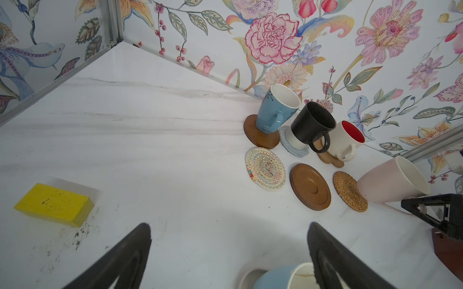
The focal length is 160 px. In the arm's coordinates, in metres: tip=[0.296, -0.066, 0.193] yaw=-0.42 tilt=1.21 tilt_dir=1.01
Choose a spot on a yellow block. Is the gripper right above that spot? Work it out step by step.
Yellow block: pixel (54, 203)
Where the gripper would land: (182, 266)
Offset right in the image ≈ -0.163 m
Offset up in the image ≈ 0.049 m
Image right, in the arm's axes = (cos(yaw), sin(yaw)) = (cos(-0.42), sin(-0.42)) = (0.913, -0.408)
Image up, in the arm's axes = (-sin(yaw), cos(yaw)) = (0.408, 0.913)
Move = offset right × image right + offset up × image up = -0.163 × (0.913, -0.408) + 0.049 × (0.408, 0.913) = (-0.129, 0.111) m
New position = tip + move = (0.296, -0.066) + (-0.129, 0.111) = (0.167, 0.045) m
Length of the move = √((-0.129)² + 0.111²) = 0.170 m
Lined up (within 0.02 m)? 0.170 ≥ 0.02, so no
